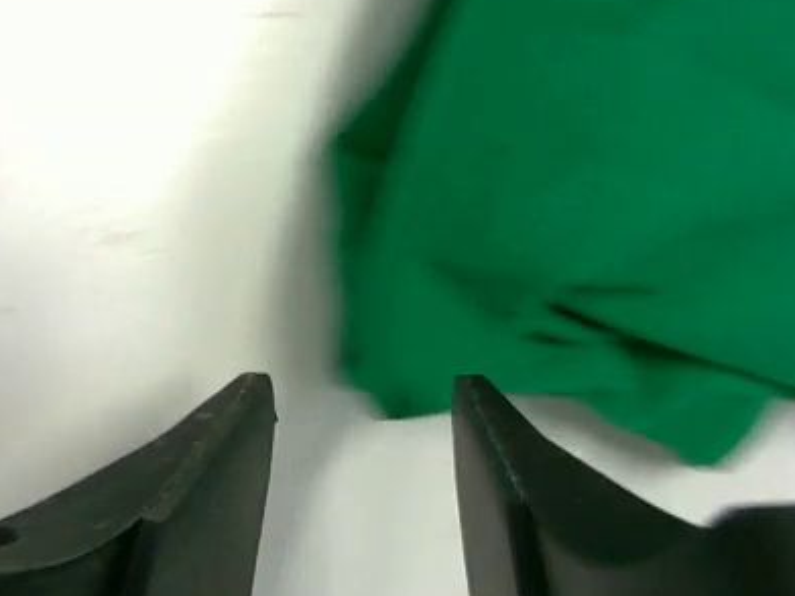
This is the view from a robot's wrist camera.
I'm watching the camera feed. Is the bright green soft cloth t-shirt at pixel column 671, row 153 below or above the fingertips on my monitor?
above

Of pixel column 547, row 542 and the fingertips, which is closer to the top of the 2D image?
the fingertips

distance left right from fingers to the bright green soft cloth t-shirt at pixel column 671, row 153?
7.6 cm to the right

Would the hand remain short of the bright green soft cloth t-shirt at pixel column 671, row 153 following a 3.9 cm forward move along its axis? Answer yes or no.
yes

